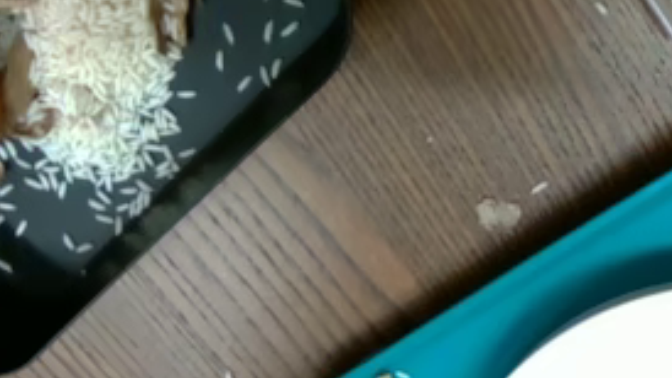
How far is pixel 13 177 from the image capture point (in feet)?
0.967

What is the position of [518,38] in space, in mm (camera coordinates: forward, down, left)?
(248, -48, -59)

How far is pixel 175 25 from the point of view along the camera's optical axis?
0.261 meters

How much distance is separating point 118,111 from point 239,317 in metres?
0.086

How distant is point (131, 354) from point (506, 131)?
16.6cm

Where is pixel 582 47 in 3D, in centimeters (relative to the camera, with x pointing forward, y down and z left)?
(24.6, -4.5, -7.9)

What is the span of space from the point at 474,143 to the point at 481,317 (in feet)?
0.212

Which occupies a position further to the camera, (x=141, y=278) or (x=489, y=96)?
(x=141, y=278)

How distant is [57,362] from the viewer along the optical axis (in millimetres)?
326

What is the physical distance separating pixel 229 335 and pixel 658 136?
0.171m

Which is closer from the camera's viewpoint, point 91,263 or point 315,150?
point 315,150

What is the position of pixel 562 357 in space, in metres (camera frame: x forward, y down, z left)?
(0.273, 0.059, -0.080)

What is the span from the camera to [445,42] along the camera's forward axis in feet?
0.831

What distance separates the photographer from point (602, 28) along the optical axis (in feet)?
0.794

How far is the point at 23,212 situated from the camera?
0.984 feet

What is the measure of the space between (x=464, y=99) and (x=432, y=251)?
57 millimetres

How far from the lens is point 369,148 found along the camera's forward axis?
10.68 inches

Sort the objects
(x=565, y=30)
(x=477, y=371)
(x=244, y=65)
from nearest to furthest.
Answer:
(x=565, y=30) → (x=244, y=65) → (x=477, y=371)

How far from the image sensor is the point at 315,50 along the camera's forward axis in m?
0.256

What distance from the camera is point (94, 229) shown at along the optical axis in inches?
11.74

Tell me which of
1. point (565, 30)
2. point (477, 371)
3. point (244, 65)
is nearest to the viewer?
point (565, 30)

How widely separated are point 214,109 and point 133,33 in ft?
0.112

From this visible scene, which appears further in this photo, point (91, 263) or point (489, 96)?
point (91, 263)
